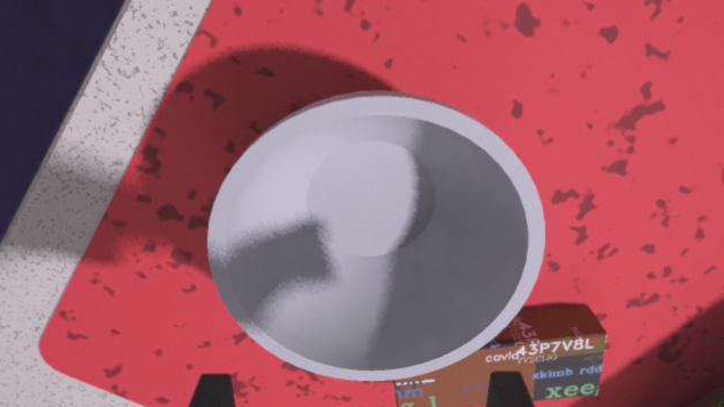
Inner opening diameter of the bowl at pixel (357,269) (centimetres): 9.2 cm
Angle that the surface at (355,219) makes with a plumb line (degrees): 90 degrees
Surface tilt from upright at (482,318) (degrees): 5 degrees
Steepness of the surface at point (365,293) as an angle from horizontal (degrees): 50 degrees
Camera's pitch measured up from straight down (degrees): 28 degrees
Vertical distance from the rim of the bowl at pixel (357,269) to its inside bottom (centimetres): 3.9 cm
